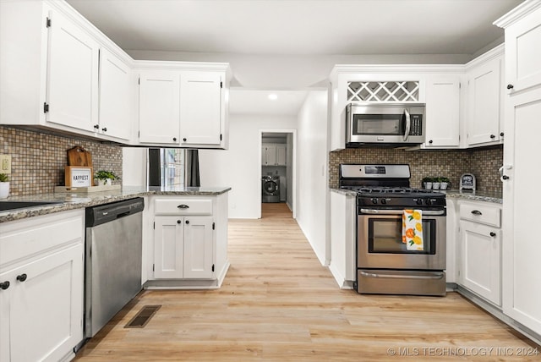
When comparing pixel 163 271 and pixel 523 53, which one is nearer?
pixel 523 53

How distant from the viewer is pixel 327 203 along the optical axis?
3264 millimetres

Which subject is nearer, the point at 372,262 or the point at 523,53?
the point at 523,53

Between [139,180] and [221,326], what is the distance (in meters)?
2.46

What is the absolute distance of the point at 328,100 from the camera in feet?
10.8

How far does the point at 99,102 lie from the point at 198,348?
1923 millimetres

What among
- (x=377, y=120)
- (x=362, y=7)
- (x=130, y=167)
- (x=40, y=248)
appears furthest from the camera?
(x=130, y=167)

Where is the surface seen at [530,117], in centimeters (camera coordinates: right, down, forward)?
(160, -39, 177)

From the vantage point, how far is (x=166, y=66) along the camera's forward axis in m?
2.82

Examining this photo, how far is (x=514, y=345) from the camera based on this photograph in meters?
1.78

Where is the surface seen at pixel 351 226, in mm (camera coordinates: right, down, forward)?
(724, 406, 2580)

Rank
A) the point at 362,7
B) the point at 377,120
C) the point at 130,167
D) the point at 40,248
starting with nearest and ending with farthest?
the point at 40,248 → the point at 362,7 → the point at 377,120 → the point at 130,167

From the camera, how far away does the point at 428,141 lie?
2865mm

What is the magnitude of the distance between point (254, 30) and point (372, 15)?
1057 mm

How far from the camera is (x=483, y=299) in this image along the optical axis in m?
2.26

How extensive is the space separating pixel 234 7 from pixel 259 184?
4336 millimetres

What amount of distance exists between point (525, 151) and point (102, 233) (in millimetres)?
2665

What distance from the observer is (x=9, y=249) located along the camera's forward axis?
115cm

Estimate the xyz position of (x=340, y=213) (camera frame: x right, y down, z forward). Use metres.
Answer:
(0.68, 0.32, 2.80)

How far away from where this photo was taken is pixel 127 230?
6.88 ft

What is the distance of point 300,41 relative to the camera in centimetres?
295

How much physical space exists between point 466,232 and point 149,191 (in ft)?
8.90

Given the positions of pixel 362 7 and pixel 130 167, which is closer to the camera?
pixel 362 7
